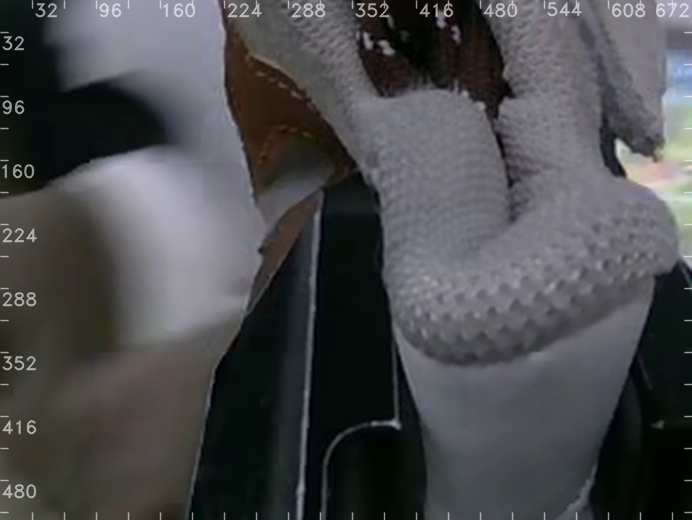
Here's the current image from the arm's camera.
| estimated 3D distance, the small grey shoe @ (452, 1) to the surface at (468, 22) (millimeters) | 2 |
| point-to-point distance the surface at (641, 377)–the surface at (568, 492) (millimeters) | 10 |
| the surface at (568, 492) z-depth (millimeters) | 68 |
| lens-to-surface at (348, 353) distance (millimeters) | 63 |
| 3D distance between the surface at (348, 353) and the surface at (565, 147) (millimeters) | 21 |
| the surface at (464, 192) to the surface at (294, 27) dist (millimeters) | 23 |
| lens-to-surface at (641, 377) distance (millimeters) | 65 |
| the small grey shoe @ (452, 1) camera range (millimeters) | 69 |
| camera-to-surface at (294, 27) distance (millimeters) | 75 |
